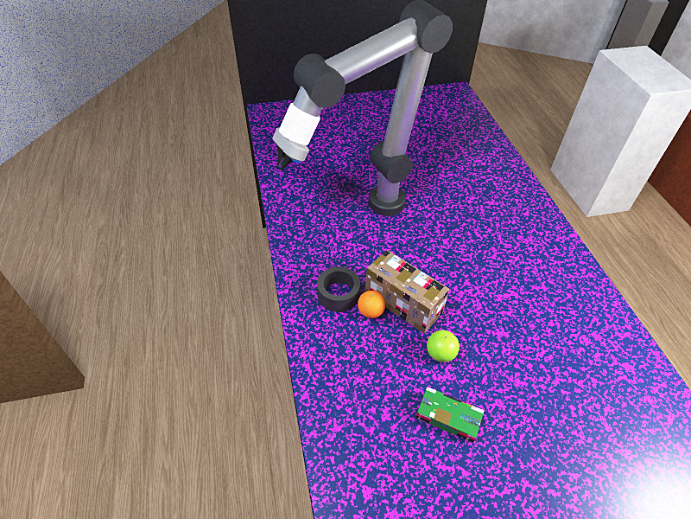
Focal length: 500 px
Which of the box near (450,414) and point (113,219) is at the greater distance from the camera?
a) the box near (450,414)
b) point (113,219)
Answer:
b)
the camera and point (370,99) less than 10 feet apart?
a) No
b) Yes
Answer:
b)
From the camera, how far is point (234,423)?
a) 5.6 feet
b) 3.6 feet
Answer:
a)
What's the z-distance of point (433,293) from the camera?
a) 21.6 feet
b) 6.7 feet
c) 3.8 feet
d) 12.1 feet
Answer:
c)
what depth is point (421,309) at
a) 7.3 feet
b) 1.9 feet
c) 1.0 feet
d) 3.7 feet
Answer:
d)
